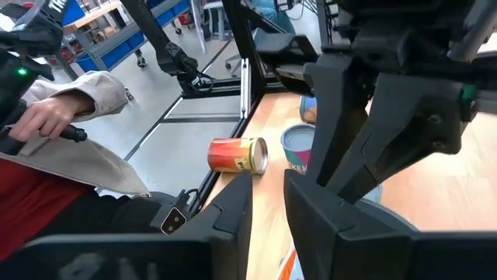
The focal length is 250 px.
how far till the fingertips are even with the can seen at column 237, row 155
~32.3 centimetres
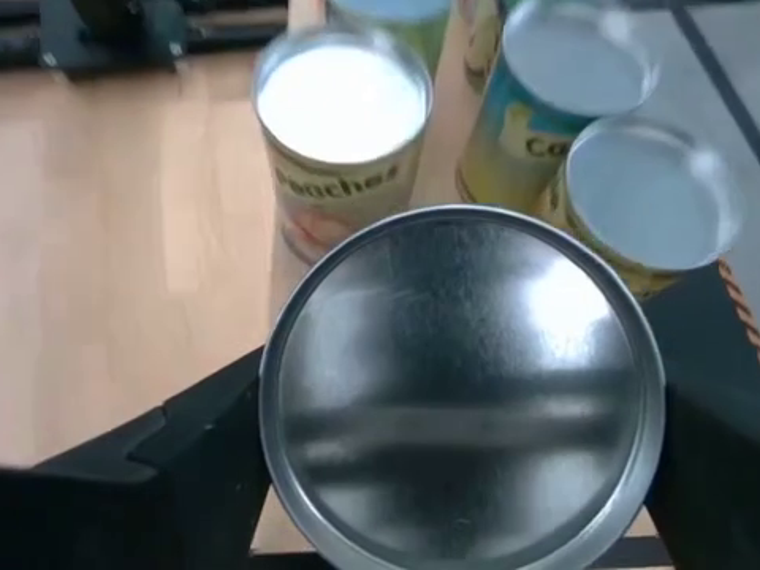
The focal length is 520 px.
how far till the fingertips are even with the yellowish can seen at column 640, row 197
~9.4 centimetres
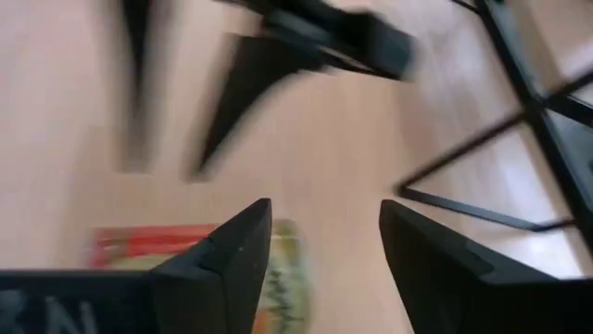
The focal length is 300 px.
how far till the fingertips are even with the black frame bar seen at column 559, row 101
~7.7 centimetres
